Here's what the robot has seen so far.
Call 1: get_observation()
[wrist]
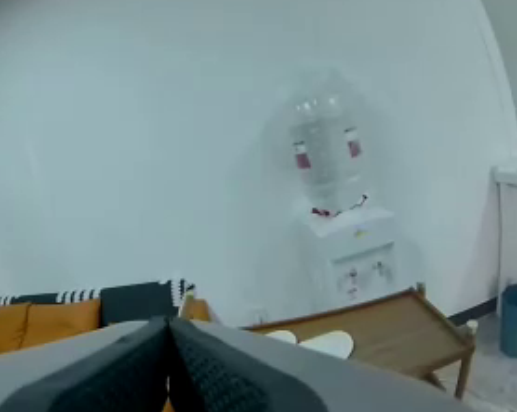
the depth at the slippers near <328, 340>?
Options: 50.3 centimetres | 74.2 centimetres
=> 74.2 centimetres
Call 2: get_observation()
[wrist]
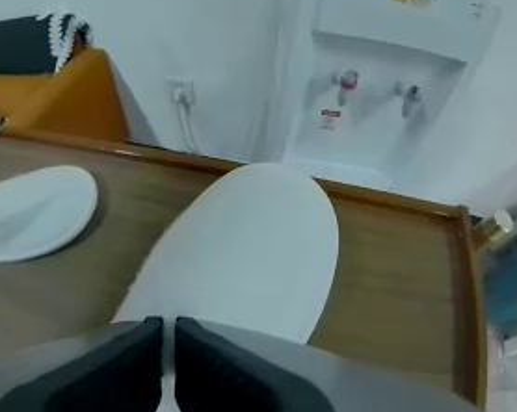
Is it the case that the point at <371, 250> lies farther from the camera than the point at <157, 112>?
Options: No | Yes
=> No
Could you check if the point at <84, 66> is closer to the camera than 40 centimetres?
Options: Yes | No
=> No
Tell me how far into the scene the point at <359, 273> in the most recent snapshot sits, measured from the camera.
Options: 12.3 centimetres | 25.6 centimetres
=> 25.6 centimetres
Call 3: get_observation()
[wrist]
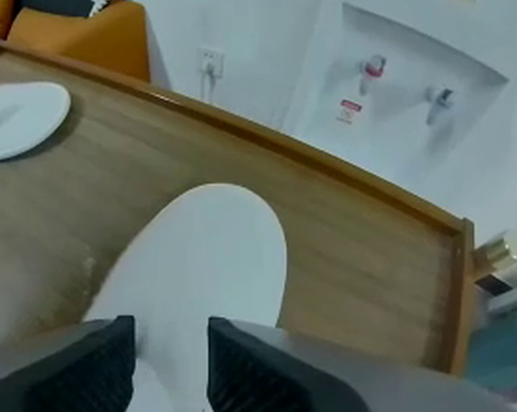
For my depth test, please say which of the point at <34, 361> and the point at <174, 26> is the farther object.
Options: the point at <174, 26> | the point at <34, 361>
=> the point at <174, 26>
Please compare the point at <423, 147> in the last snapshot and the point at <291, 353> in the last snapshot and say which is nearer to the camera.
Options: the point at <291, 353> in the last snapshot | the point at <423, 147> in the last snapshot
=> the point at <291, 353> in the last snapshot
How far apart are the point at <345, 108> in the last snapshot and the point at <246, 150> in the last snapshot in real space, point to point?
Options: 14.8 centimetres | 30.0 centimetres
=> 30.0 centimetres
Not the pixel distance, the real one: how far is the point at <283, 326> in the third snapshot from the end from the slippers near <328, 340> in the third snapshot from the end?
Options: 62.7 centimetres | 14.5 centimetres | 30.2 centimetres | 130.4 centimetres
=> 14.5 centimetres
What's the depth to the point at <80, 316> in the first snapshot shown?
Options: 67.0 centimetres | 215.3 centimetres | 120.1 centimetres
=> 120.1 centimetres
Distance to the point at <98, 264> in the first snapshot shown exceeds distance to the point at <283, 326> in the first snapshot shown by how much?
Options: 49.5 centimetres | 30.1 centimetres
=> 49.5 centimetres
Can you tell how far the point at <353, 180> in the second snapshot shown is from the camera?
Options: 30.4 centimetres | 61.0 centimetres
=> 61.0 centimetres
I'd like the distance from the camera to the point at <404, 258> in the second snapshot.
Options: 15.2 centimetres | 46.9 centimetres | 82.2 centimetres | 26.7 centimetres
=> 26.7 centimetres
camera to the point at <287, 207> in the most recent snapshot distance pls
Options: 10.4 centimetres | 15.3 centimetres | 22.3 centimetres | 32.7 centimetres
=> 22.3 centimetres
